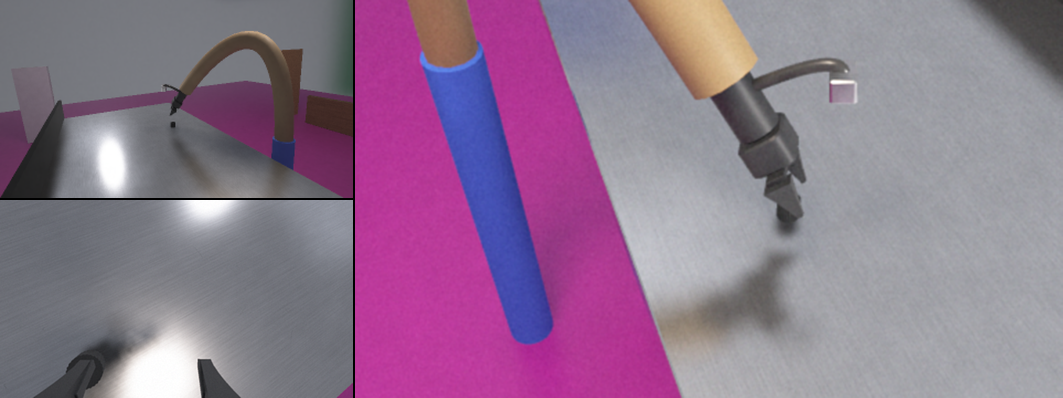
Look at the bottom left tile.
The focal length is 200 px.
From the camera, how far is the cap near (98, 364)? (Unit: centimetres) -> About 16.6 centimetres.
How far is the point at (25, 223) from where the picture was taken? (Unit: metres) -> The point at (25, 223) sits about 0.186 metres away.
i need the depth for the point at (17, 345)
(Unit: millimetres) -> 174 millimetres, roughly.
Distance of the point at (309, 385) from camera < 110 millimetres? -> Nope
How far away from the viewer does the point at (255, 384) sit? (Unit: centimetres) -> About 23.1 centimetres.
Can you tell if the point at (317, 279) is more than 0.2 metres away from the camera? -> Yep
